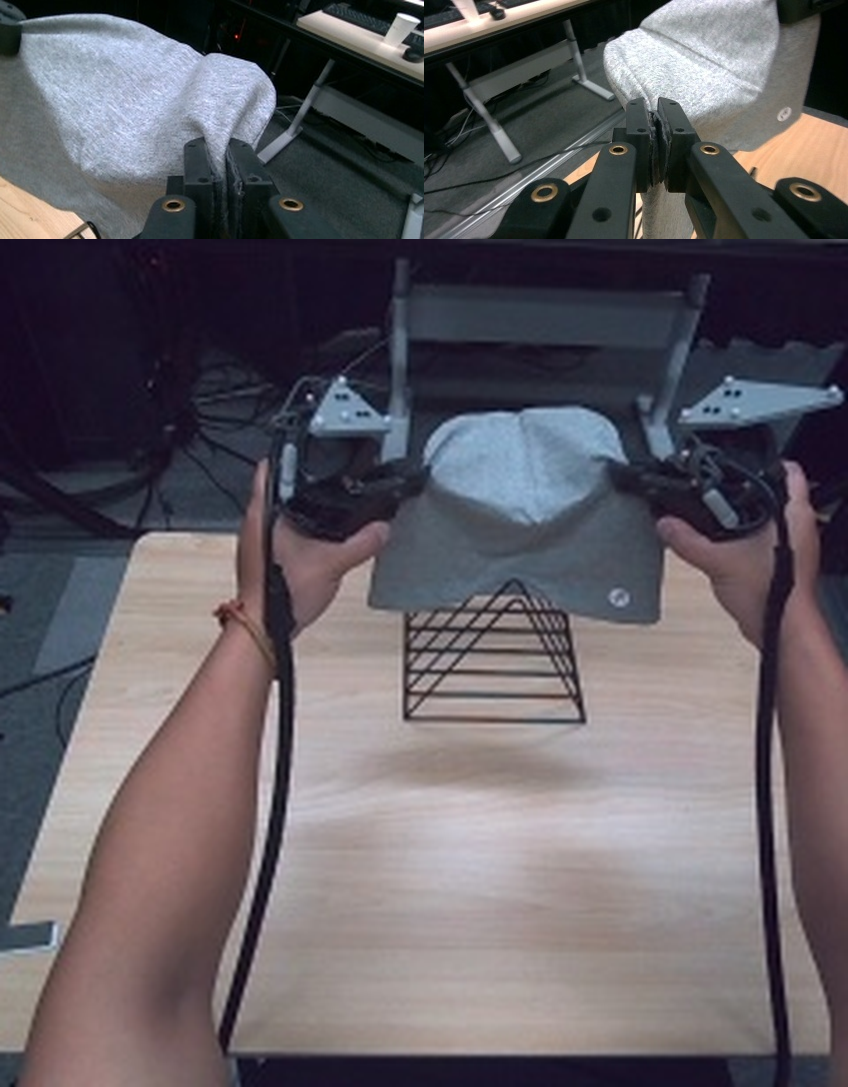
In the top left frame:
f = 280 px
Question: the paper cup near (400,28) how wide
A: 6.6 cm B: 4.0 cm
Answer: A: 6.6 cm

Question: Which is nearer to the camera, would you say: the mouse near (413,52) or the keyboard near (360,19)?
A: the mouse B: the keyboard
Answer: A: the mouse

